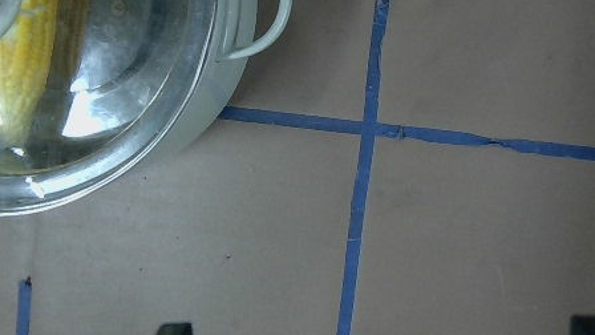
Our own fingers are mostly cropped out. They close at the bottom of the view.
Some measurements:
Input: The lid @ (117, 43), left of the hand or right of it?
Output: left
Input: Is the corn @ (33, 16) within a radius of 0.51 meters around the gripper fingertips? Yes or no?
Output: yes
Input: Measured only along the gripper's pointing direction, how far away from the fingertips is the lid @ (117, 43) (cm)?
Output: 26 centimeters
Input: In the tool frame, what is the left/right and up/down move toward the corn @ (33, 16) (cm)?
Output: left: 19 centimeters, up: 9 centimeters
